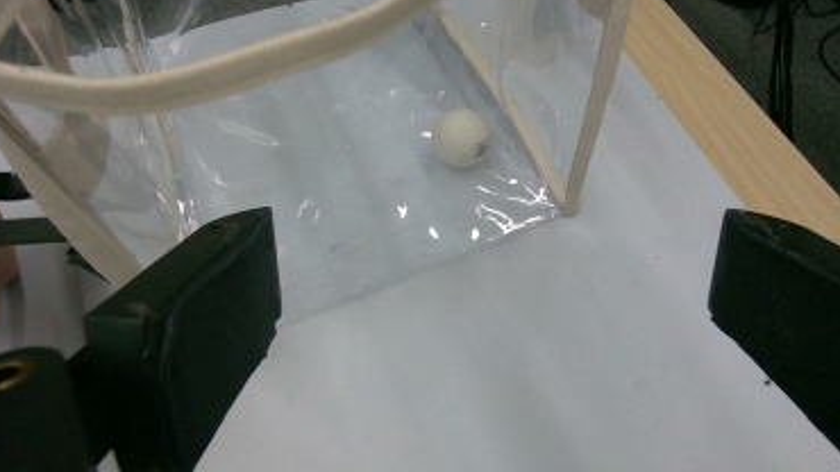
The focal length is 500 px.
the white ball_width ... 0.042 m.
the white ball camera depth ... 0.370 m.
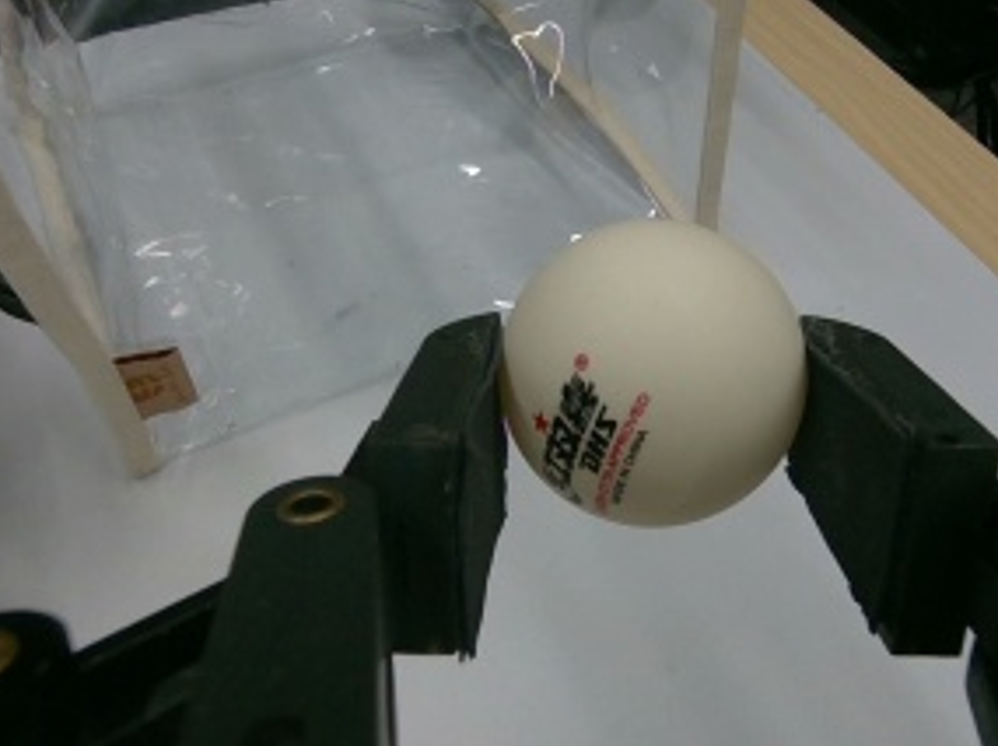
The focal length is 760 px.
the small tan label_width ... 0.018 m.
the ping-pong ball camera depth ... 0.072 m.
